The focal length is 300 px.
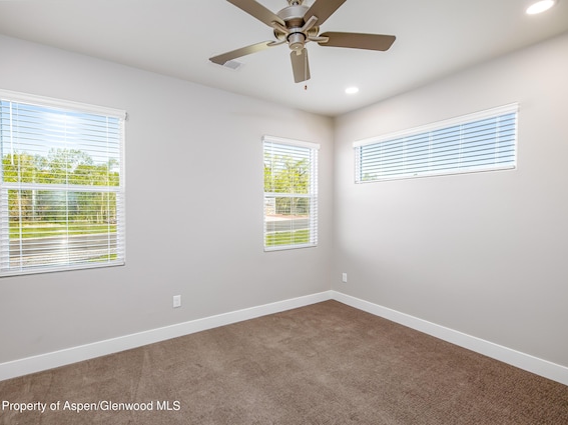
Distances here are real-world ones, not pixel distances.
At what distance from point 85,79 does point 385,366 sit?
366 cm

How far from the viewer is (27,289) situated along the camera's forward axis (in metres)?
2.46

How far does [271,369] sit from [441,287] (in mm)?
1939

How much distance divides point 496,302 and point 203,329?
2925 mm

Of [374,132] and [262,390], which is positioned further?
[374,132]

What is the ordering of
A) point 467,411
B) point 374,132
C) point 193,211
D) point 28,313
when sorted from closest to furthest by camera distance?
1. point 467,411
2. point 28,313
3. point 193,211
4. point 374,132

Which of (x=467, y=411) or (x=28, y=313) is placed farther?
(x=28, y=313)

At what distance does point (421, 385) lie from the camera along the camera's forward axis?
2.31 metres

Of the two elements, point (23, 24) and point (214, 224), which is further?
point (214, 224)

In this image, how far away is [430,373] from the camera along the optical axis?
8.13 ft

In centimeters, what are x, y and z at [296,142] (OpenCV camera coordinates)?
(16, -95, 405)

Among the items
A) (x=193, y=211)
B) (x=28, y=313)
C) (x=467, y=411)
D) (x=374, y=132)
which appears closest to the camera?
(x=467, y=411)

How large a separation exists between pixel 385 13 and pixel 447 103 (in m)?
1.43

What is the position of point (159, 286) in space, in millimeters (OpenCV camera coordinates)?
(-1276, 761, 3069)

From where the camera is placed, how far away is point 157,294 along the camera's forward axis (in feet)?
10.0

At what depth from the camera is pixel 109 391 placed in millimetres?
2229

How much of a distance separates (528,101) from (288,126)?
8.17ft

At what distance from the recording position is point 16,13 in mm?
2084

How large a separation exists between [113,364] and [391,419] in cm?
228

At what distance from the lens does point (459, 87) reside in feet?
9.78

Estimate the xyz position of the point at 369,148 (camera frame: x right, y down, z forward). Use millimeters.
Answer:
(1131, -852, 3993)

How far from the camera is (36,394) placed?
219 cm

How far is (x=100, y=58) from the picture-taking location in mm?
2732
